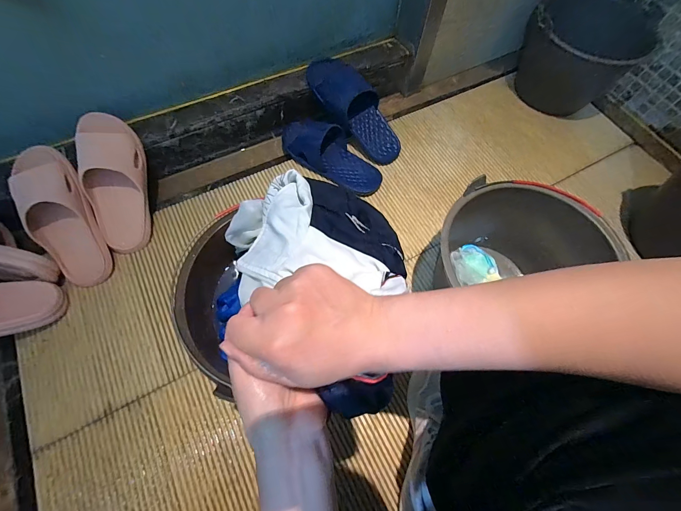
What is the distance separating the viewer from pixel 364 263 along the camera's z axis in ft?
1.182

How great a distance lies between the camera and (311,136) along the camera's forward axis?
2.217 feet

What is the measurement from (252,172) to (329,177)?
18.8 cm

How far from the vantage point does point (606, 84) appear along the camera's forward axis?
0.814 metres

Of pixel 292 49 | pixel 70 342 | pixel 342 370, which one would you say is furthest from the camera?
pixel 292 49

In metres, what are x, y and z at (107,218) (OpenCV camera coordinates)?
(-0.443, -0.069, 0.575)

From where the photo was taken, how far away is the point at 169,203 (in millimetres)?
658

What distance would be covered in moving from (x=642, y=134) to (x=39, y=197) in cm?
135.8

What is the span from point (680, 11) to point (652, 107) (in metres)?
0.200

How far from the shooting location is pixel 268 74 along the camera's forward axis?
26.70 inches

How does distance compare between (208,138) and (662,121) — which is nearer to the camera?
(208,138)

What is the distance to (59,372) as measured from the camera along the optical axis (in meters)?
0.510

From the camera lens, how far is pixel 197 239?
0.435 meters

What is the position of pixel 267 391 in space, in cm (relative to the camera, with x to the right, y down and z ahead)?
(-5.2, 9.8, 21.7)

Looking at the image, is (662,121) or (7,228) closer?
(7,228)

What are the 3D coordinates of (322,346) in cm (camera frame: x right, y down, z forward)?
(-1.2, 5.9, 19.6)

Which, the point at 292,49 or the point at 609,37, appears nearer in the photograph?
the point at 292,49

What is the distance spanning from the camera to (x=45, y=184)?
52.0 centimetres

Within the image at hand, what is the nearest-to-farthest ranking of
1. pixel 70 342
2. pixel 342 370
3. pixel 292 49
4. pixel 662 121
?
pixel 342 370 → pixel 70 342 → pixel 292 49 → pixel 662 121

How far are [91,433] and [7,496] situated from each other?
130 mm

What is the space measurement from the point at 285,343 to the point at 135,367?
1.583 ft

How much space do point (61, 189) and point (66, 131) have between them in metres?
0.141

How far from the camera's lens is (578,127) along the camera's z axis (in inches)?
30.87
